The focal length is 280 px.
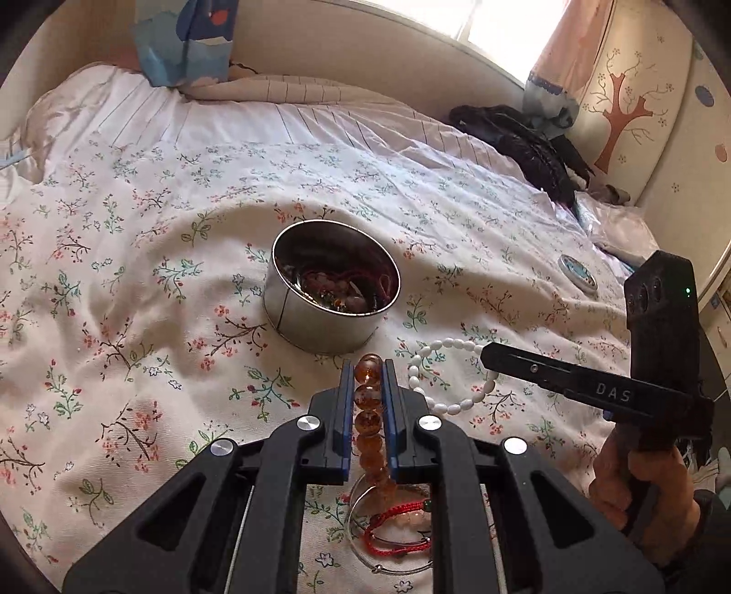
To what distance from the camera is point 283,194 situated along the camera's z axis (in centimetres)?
27.0

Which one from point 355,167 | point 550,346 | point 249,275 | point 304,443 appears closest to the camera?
point 304,443

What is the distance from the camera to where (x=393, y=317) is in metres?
0.256

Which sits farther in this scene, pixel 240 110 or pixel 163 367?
pixel 240 110

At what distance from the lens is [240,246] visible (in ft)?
0.770

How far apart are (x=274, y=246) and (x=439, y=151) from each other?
71.5 cm

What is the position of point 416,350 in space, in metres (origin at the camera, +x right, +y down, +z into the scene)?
(0.045, 0.044, 0.231)

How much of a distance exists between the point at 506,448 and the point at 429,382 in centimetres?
15.0

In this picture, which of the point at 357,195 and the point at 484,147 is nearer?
the point at 357,195

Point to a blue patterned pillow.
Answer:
(187, 41)

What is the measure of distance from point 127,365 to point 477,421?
0.880ft

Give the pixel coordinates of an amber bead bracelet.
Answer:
(369,402)

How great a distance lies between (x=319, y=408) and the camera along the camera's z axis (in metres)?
0.090

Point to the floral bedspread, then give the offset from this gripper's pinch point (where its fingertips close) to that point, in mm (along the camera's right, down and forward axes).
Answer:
(136,273), offset (-192, -55, 51)

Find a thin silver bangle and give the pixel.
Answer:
(389, 567)

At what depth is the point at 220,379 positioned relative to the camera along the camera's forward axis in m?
0.158

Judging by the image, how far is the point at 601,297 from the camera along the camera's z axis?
0.410m

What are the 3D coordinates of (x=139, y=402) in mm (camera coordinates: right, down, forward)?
(-131, 61, 118)

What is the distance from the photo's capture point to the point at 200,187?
11.57 inches

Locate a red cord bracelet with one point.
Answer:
(397, 525)

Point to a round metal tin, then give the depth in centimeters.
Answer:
[336,292], 23.4 centimeters

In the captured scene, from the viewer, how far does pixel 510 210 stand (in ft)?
1.797

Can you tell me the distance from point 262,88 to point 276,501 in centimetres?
89.5
